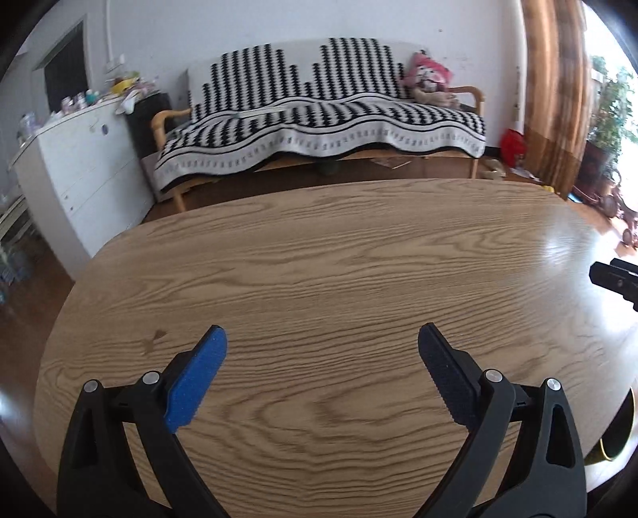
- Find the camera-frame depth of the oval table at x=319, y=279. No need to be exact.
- Approx. 28 cm
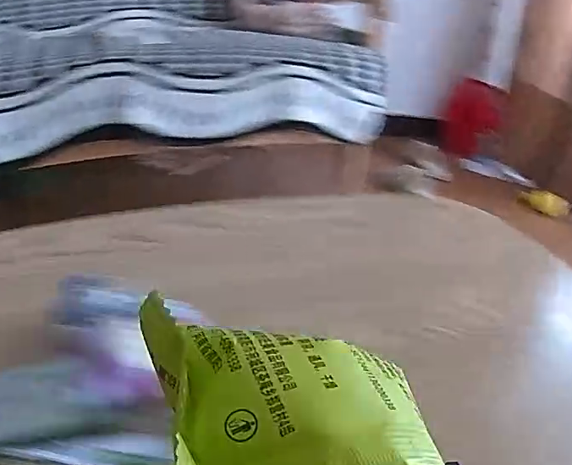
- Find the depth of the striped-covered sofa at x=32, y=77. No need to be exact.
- Approx. 91 cm
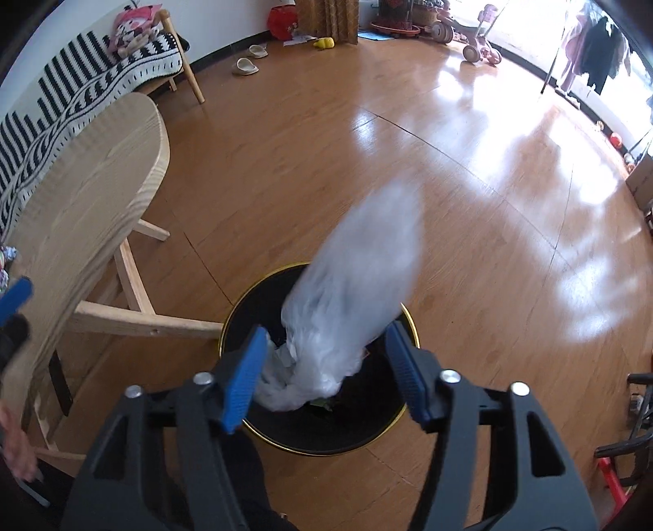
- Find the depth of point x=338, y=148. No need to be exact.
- Approx. 77 cm
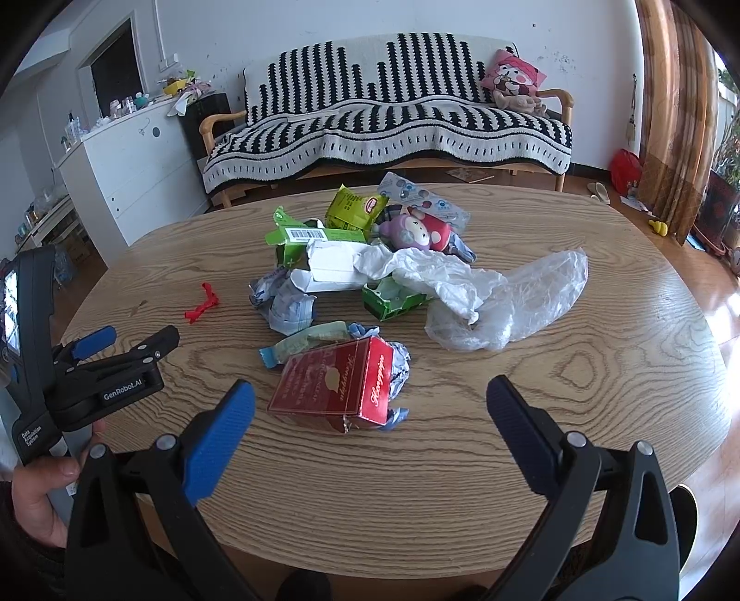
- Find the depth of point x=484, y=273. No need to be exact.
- Approx. 25 cm
